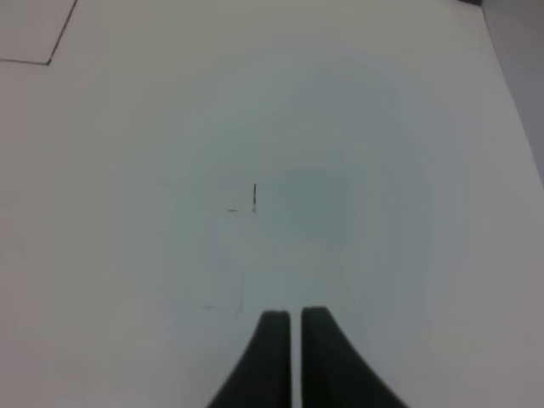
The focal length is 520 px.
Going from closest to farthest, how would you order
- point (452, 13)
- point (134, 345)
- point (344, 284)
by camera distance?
point (134, 345), point (344, 284), point (452, 13)

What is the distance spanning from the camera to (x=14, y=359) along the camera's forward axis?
338 mm

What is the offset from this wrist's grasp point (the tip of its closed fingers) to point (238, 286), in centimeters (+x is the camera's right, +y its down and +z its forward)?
(-2.9, 3.3, 27.4)

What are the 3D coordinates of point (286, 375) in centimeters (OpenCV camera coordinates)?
(0.2, 2.9, 8.7)

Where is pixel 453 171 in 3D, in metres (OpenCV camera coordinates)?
(0.173, -0.032, 0.502)

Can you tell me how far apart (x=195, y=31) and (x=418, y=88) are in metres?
0.250

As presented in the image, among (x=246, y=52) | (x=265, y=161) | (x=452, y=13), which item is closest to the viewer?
(x=265, y=161)

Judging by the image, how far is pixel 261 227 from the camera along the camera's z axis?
16.91 inches

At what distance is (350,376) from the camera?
3.39 inches

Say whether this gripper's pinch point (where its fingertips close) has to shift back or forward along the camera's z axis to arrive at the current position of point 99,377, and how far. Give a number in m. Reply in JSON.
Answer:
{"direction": "forward", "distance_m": 0.220}

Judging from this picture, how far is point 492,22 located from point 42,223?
57.2 cm

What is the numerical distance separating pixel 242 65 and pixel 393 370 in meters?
0.335

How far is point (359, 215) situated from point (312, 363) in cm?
36.6

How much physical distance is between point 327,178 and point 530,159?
219 mm

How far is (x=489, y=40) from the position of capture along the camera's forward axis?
0.645 m

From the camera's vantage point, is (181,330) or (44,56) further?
(44,56)

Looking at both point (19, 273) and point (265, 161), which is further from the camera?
point (265, 161)

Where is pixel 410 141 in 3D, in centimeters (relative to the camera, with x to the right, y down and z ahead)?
(13.5, -6.3, 51.7)

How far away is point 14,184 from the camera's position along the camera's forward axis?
1.364 ft

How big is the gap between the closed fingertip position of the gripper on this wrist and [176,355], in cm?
25.7

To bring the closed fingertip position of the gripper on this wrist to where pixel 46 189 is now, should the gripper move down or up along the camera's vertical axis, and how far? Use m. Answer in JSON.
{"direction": "up", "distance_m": 0.042}

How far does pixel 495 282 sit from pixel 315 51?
0.308 meters

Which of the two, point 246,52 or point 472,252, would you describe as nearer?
point 472,252

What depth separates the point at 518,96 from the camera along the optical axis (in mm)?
579

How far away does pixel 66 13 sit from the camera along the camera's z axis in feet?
1.794

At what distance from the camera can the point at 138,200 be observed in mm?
426

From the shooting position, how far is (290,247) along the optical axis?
0.422 metres
